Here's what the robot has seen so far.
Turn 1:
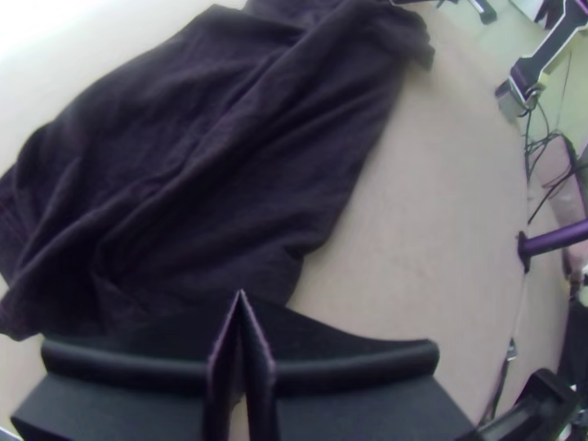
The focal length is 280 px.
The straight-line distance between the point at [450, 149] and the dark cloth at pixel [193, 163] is 31.1 centimetres.
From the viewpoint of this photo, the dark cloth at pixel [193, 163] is 17.7 centimetres away.
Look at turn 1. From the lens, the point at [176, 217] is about 17.5 centimetres away.
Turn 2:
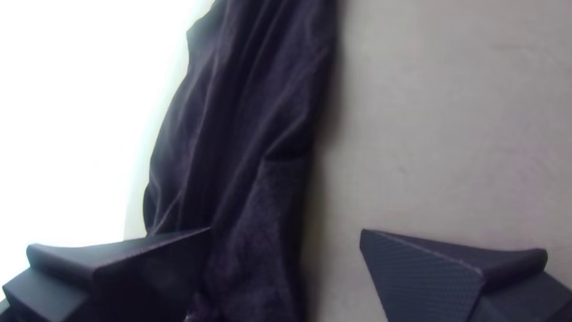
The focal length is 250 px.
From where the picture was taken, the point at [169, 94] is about 33.7 centimetres away.
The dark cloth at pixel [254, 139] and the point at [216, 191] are 5.4 centimetres apart.
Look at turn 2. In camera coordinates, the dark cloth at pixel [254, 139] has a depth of 16.8 centimetres.
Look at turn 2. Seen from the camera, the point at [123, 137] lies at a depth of 50.9 centimetres.
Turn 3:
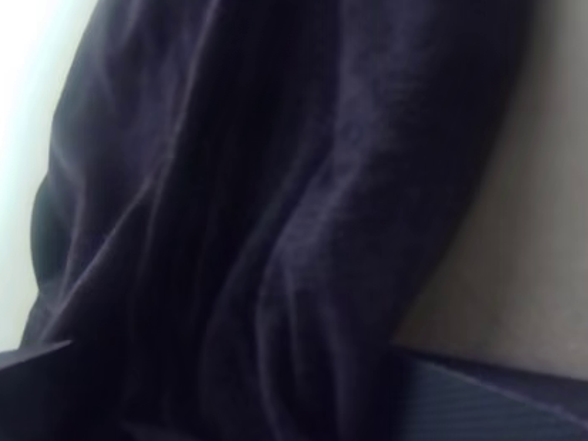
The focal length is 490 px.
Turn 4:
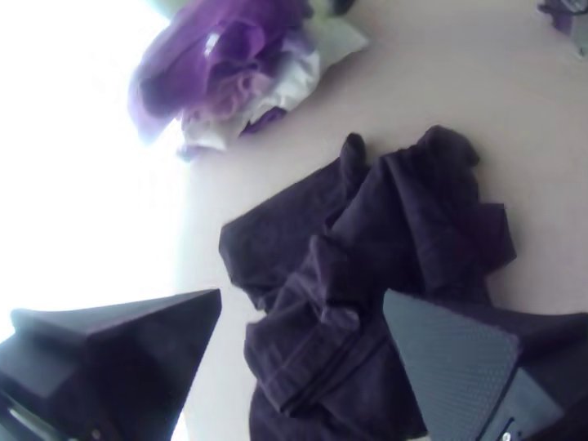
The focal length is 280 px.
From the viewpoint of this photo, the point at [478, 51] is 22.9 centimetres away.
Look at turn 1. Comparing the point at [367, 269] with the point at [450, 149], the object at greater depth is the point at [450, 149].
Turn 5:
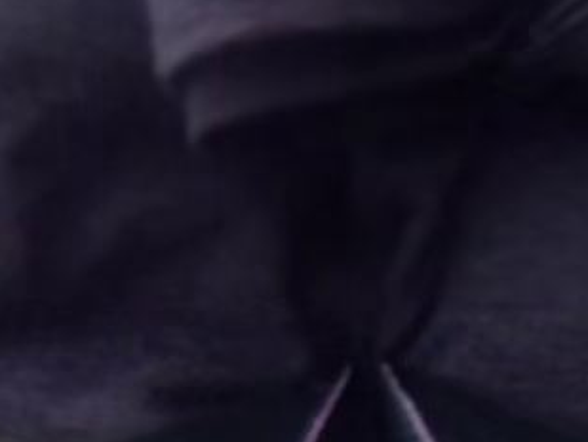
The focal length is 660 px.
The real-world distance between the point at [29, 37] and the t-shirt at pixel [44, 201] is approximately 2.9 centimetres.
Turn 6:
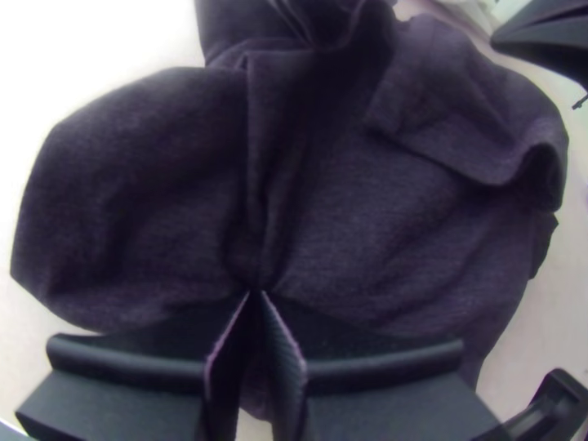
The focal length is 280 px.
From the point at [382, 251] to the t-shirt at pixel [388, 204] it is 1.8 centimetres.
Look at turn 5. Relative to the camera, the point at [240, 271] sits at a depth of 10.5 centimetres.
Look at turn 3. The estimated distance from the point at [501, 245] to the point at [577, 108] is 3.2 centimetres.
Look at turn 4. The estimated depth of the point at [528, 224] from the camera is 17.8 centimetres.
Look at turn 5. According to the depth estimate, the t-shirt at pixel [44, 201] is 10.6 centimetres from the camera.
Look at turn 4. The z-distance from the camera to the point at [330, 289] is 18.5 centimetres.
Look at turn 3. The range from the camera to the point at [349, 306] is 9.1 centimetres.
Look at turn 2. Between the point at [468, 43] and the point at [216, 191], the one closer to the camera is the point at [468, 43].
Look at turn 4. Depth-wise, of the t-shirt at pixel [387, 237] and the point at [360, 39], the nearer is the t-shirt at pixel [387, 237].
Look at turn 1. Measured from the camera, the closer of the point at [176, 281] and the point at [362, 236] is the point at [176, 281].
